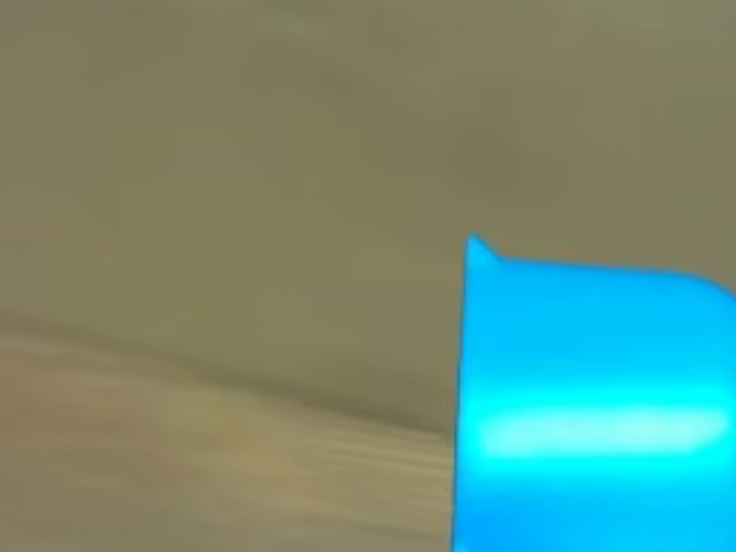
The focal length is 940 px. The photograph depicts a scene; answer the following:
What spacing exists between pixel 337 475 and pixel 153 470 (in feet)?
0.32

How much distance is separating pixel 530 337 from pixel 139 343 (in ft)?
1.58

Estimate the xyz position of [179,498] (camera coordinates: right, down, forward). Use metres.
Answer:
(-0.096, 0.115, 0.486)

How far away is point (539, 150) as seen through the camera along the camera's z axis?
1.437 ft

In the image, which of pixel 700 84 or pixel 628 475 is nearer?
pixel 628 475

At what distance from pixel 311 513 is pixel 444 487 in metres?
0.08

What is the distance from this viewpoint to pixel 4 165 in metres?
0.51

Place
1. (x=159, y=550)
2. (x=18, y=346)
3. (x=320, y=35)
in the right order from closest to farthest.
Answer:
(x=320, y=35)
(x=159, y=550)
(x=18, y=346)

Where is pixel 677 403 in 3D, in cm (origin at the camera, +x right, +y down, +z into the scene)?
(3.5, 1.4, 10.1)

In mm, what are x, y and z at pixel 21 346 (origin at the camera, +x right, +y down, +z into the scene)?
(-195, 41, 554)

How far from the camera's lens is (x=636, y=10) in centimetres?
39.1

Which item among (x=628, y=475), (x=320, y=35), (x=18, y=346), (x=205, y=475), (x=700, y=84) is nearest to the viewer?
(x=628, y=475)

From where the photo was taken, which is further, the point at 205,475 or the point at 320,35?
the point at 205,475

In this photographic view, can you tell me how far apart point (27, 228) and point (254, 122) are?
15.3 cm

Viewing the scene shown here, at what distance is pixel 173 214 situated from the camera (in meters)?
0.50

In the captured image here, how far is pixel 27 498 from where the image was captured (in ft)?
1.56

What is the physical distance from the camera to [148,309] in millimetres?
544

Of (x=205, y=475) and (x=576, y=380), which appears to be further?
(x=205, y=475)

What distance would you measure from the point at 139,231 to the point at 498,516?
1.447 feet

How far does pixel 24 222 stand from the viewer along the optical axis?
1.725 ft

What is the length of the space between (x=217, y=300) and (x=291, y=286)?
0.05 meters

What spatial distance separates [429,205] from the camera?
46.7cm

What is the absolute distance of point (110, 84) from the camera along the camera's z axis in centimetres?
46.6
